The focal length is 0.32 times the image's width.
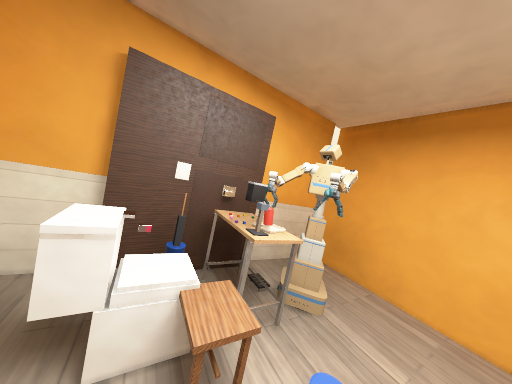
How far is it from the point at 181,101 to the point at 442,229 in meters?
3.249

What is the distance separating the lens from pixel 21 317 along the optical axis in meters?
1.185

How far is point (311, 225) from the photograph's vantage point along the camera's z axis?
196.9 cm

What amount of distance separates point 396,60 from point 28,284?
3.685 metres

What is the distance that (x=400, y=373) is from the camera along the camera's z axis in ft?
4.521

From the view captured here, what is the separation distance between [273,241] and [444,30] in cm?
196.4

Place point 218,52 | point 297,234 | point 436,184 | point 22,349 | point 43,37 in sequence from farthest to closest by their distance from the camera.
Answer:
point 297,234 → point 436,184 → point 218,52 → point 43,37 → point 22,349

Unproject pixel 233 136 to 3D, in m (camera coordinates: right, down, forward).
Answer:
(-0.270, -0.667, 2.156)

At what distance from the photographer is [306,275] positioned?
1.914 meters

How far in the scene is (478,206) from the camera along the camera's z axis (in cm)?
190.0

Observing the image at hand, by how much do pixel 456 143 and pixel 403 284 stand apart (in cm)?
183.3

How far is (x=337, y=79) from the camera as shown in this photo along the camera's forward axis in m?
2.064

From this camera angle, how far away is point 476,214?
190.3 cm

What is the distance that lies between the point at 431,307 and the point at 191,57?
3.905 m

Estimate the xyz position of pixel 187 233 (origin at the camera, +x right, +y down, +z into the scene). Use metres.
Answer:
(-0.786, 0.476, 2.058)

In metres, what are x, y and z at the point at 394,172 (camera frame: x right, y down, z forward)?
(1.998, -0.281, 2.588)

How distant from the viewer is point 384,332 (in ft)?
5.904

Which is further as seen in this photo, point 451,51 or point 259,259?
point 259,259

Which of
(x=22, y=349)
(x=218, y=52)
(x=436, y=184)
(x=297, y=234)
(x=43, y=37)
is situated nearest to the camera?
(x=22, y=349)

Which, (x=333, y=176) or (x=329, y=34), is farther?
(x=329, y=34)

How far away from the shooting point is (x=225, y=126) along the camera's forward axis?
6.848ft

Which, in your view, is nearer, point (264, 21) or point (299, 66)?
point (264, 21)

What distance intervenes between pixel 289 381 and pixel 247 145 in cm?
214.6
